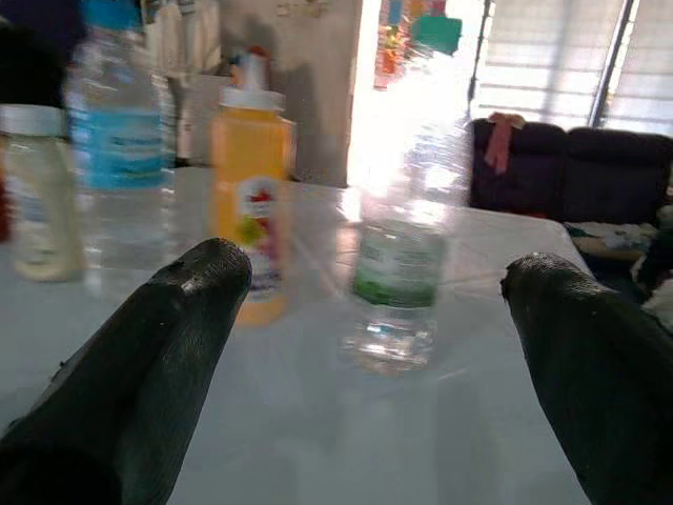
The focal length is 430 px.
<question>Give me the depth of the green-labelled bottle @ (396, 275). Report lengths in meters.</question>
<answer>0.243 meters</answer>
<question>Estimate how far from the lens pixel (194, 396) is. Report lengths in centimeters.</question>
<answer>7.3 centimeters</answer>
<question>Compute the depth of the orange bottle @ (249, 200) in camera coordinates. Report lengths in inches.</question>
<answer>11.1 inches</answer>
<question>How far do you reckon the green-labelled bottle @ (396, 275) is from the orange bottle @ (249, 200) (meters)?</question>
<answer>0.111 meters</answer>
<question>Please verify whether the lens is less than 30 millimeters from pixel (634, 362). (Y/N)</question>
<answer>N</answer>
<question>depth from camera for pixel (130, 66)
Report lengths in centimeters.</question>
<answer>28.5 centimeters</answer>
